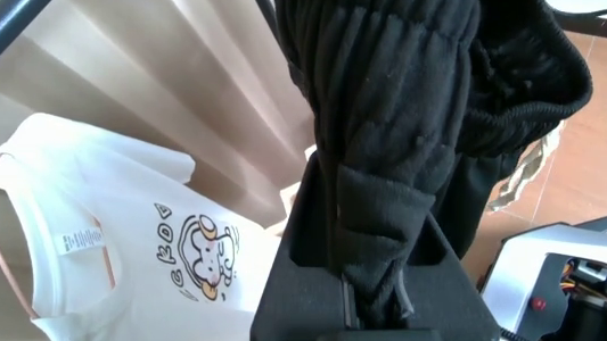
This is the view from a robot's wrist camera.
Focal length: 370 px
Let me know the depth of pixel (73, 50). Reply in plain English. Pixel (73, 50) appears at a camera distance of 60.9 centimetres.
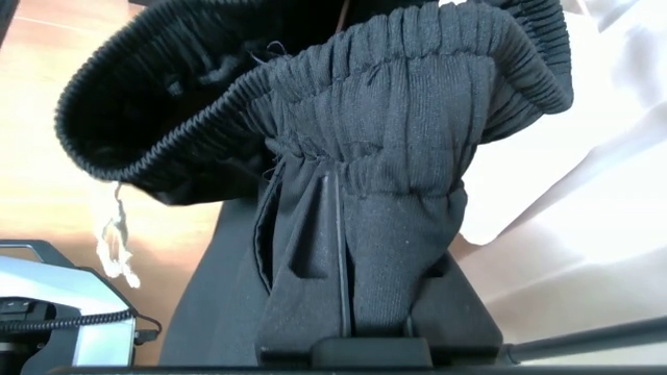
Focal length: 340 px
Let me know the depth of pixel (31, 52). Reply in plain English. Pixel (31, 52) appears at a camera distance of 125.2 centimetres.
